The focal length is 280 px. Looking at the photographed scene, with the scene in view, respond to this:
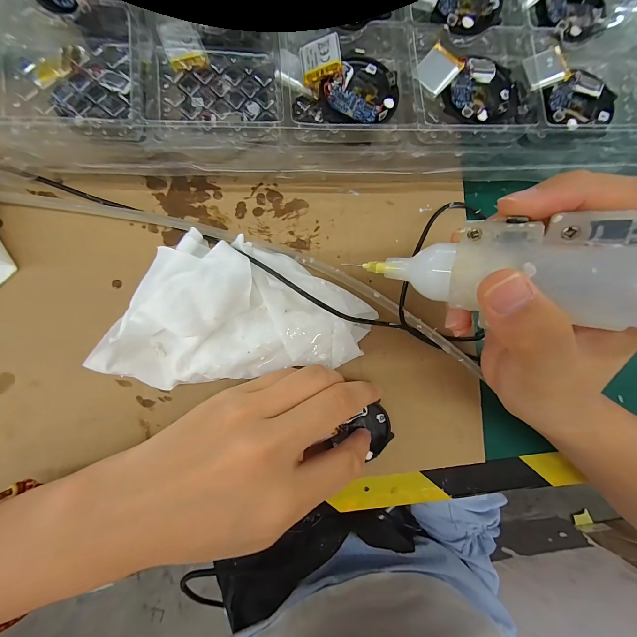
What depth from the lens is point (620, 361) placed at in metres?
0.116

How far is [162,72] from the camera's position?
14.6cm

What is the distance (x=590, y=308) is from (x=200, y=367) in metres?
0.171

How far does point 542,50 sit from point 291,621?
479 mm

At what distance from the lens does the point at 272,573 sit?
0.886ft

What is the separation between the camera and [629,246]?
0.086 m

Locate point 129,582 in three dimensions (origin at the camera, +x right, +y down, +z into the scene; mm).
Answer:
(-566, 791, 831)

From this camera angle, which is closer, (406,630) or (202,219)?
(202,219)

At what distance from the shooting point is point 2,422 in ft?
0.534

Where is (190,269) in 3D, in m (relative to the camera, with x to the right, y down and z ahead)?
(-0.069, -0.026, 0.148)

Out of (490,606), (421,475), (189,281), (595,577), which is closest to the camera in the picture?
(189,281)

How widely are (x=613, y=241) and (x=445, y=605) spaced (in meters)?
0.356

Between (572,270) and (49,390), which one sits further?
(49,390)

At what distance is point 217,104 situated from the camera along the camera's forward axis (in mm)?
151

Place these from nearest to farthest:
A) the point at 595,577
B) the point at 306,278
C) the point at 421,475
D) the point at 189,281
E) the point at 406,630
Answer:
1. the point at 189,281
2. the point at 306,278
3. the point at 421,475
4. the point at 406,630
5. the point at 595,577

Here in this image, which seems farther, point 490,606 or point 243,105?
point 490,606

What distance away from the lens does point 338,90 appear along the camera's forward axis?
150 mm

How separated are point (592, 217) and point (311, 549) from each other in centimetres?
33.0

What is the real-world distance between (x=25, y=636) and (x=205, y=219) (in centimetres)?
141.8

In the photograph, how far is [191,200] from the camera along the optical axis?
0.587 feet

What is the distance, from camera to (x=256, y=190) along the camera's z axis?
0.184 metres

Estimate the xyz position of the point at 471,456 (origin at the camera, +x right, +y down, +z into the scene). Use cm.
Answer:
(10.7, 9.6, 19.4)

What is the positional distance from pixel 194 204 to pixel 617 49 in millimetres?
287
